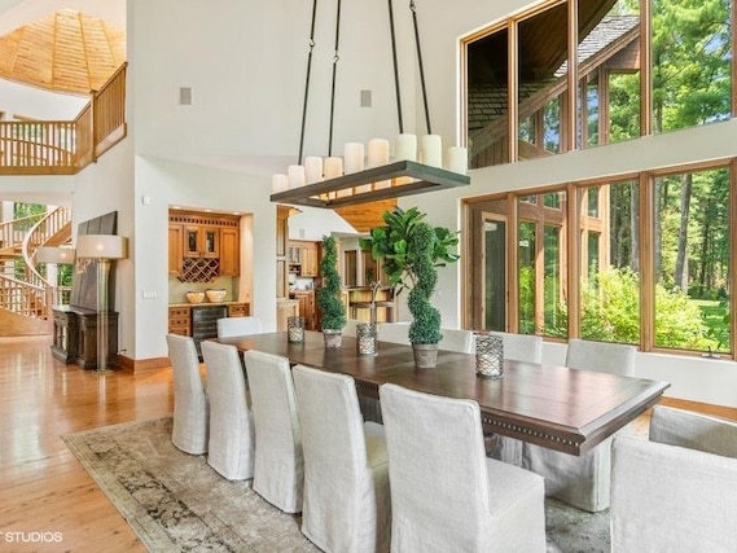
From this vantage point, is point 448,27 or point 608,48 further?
point 448,27

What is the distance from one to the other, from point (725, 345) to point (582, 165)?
220 centimetres

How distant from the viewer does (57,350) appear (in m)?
6.85

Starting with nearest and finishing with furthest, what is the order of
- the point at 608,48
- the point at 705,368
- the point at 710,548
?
the point at 710,548
the point at 705,368
the point at 608,48

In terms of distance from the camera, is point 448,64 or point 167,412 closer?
point 167,412

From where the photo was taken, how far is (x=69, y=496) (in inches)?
105

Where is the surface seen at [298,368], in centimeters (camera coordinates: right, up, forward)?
(-32, -42, 206)

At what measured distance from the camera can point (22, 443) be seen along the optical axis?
11.3 ft

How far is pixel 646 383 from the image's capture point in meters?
2.30

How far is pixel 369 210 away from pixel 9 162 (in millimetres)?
6922

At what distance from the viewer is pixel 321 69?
6.00m

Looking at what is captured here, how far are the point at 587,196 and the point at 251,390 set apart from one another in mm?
4255

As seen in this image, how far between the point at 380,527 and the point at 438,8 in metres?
6.26

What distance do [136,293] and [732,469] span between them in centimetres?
613

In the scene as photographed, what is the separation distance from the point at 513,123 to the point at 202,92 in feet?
13.0

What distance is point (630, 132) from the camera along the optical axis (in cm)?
467

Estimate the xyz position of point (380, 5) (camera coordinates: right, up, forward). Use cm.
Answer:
(15, 359, 600)

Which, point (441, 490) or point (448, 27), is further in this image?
point (448, 27)

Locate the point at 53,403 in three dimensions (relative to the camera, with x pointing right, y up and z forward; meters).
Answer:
(-3.15, -1.27, 4.51)

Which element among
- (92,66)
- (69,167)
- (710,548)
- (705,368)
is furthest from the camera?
(92,66)

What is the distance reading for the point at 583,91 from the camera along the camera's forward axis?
507cm

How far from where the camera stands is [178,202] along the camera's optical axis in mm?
6262

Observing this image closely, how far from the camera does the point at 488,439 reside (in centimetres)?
296
